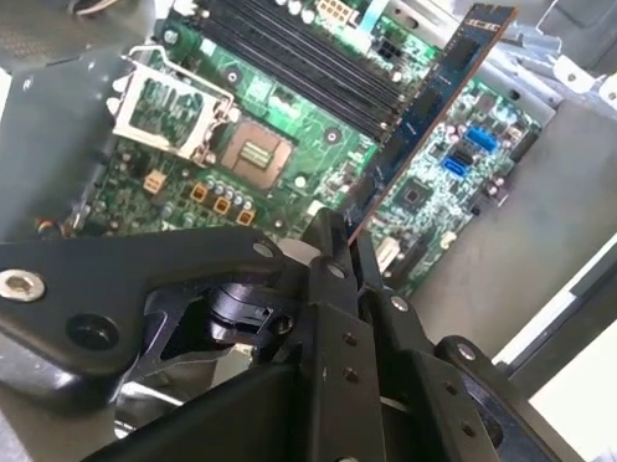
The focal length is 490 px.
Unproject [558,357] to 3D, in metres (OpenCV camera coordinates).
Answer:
(0.114, 0.058, 0.218)

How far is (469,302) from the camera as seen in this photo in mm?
315

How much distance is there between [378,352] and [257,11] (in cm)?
25.4

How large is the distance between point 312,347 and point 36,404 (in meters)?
0.042

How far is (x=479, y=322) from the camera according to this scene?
0.967 feet

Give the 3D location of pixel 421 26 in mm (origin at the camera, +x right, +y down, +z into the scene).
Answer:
(72, -130, 316)

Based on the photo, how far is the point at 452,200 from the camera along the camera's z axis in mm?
354

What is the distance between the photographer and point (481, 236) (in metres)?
0.341

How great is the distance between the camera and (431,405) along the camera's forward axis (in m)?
0.080

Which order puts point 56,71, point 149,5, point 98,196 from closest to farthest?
point 56,71
point 149,5
point 98,196

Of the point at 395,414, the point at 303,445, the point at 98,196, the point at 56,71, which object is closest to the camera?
the point at 303,445

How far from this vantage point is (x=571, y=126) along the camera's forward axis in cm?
30.7

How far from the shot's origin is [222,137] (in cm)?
33.9

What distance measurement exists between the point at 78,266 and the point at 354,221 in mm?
87

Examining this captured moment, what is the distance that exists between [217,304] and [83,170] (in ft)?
0.918

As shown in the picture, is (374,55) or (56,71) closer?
(56,71)

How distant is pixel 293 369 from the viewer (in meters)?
0.087

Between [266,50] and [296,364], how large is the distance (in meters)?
0.261

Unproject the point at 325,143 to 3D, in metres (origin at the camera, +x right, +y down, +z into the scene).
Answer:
(0.012, -0.060, 0.340)

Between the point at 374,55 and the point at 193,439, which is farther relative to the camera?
the point at 374,55

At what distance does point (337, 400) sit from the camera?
0.073m
